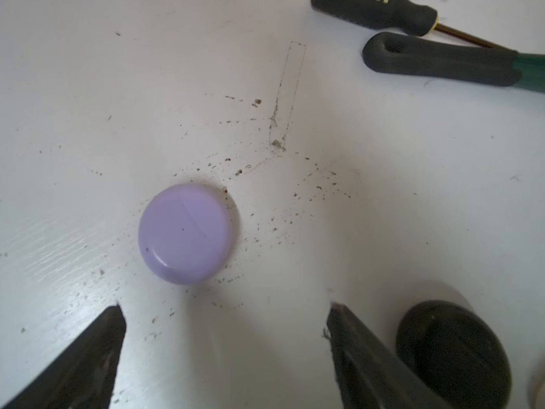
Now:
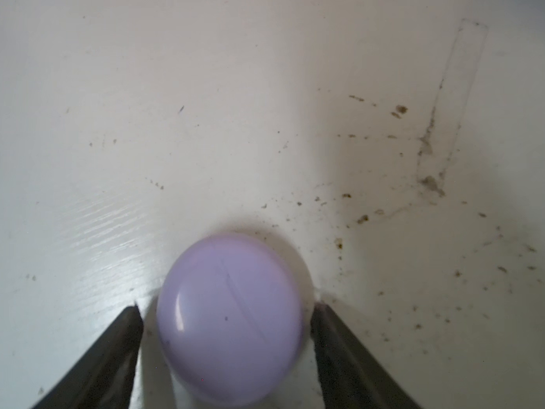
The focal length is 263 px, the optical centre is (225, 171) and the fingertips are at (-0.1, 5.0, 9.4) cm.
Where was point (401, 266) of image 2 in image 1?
[263, 196]
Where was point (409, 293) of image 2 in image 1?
[269, 211]
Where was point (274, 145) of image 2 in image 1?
[178, 133]
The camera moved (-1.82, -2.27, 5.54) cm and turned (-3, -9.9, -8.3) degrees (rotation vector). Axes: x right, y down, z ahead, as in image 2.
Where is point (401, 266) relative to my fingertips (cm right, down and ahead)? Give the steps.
Match in image 1: (263, 196)
Lens distortion: small
Without the rotation = (263, 196) rotated by (3, 9.9, 8.3) degrees = (307, 192)
Shift in x = 307 − 401 = -94 px
Pixels from centre = 307 − 225 = 82 px
Depth = (focal length × move right − pixels from centre × move ahead) / shift = (263 × (-1.82) − 82 × 5.54) / (-94) = (-478.66 − 454.28) / (-94) = -932.94 / (-94) = 9.9 cm
Right of the camera ≈ 6.6 cm
Down from the camera ≈ 3.4 cm
From the fingertips = (right, down, depth) − fingertips = (6.6, 3.4, 9.9) − (-0.1, 5.0, 9.4) = (6.7, -1.6, 0.5) cm
Would closing now pinch that exact spot? no
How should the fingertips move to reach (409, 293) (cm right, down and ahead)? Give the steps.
Match in image 1: (269, 211)
Lens distortion: small
Without the rotation = (269, 211) rotated by (3, 9.9, 8.3) degrees = (311, 208)
Shift in x = 311 − 409 = -98 px
Pixels from centre = 311 − 225 = 86 px
Depth = (focal length × move right − pixels from centre × move ahead) / shift = (263 × (-1.82) − 86 × 5.54) / (-98) = (-478.66 − 476.44) / (-98) = -955.1 / (-98) = 9.7 cm
Right of the camera ≈ 6.8 cm
Down from the camera ≈ 4.3 cm
From the fingertips = (right, down, depth) − fingertips = (6.8, 4.3, 9.7) − (-0.1, 5.0, 9.4) = (6.9, -0.7, 0.3) cm
Would closing now pinch that exact spot? no
